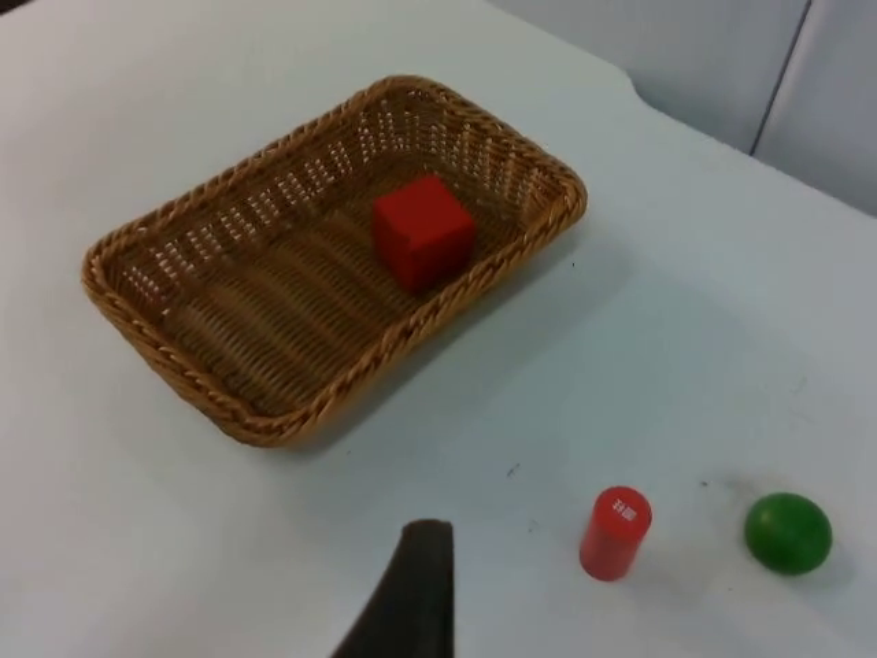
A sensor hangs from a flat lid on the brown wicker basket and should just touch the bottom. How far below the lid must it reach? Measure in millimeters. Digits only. 54
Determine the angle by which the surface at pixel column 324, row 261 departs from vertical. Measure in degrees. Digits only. 89
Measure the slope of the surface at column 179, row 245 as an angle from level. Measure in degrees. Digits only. 79
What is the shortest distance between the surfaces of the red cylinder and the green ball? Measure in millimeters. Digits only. 63
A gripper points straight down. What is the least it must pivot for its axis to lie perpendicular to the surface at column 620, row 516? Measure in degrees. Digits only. 3
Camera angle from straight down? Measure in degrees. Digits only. 38
